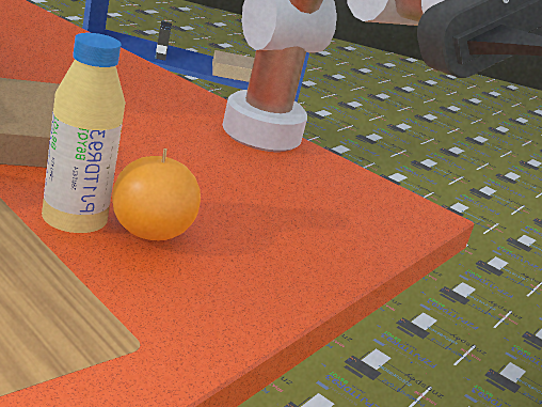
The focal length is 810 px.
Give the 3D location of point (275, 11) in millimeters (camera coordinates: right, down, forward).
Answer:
(4, -170, 720)

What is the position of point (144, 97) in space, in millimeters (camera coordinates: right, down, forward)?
(-130, -109, 838)

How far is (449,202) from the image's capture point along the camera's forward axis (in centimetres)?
248.1

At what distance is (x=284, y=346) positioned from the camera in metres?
0.52

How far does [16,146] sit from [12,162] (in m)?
0.01

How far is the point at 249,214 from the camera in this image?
2.173 ft

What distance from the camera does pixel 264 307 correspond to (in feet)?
1.80

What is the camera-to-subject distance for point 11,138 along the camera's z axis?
634 millimetres

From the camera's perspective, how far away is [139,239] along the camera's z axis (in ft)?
1.94

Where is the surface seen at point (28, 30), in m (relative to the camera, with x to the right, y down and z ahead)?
(-0.281, -0.200, 0.943)

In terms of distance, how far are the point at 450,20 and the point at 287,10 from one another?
0.23 metres

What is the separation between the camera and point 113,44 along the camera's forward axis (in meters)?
0.54

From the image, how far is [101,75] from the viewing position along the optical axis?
0.54 meters

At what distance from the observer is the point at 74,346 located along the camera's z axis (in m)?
0.47

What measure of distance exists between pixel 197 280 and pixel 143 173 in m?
0.08
